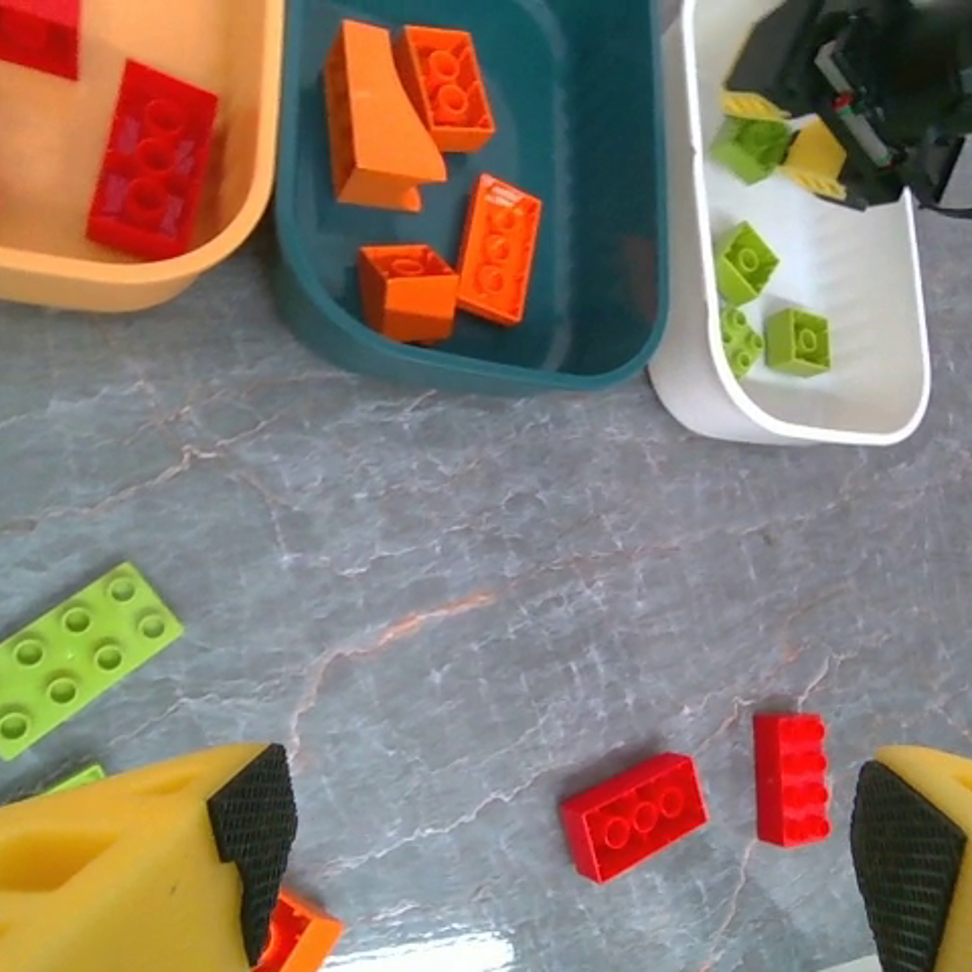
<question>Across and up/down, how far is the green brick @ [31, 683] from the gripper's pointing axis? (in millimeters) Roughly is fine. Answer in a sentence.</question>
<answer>Shift 173mm to the left and 94mm down.</answer>
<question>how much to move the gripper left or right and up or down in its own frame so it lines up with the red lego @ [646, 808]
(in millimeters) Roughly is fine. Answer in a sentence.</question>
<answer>It's 34mm to the right and 214mm down in the gripper's frame.</answer>
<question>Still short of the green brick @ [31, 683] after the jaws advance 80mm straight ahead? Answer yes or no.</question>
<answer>yes</answer>
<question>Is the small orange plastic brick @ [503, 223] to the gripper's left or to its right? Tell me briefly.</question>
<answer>Left, I think.</answer>
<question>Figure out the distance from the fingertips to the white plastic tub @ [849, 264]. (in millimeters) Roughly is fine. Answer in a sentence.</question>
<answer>That's about 449mm.</answer>
